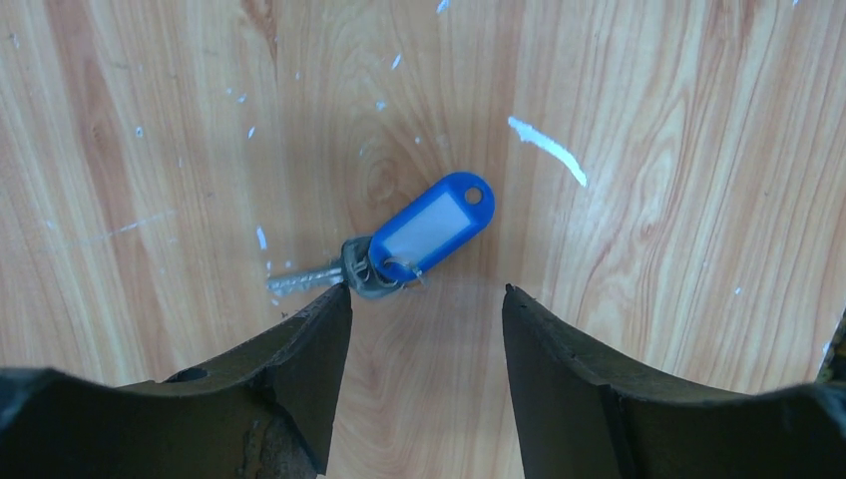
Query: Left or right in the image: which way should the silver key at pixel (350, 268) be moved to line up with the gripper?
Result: Right.
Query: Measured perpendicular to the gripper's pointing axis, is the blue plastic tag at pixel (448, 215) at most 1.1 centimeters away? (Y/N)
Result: N.
